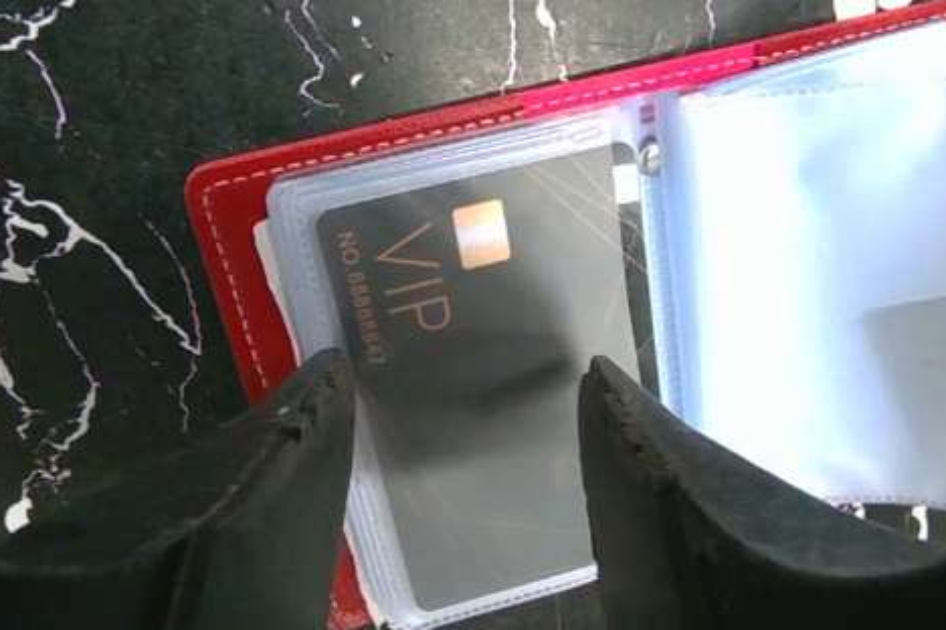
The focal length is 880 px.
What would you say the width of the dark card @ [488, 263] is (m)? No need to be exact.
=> 0.05 metres
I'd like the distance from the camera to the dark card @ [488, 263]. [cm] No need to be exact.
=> 15 centimetres
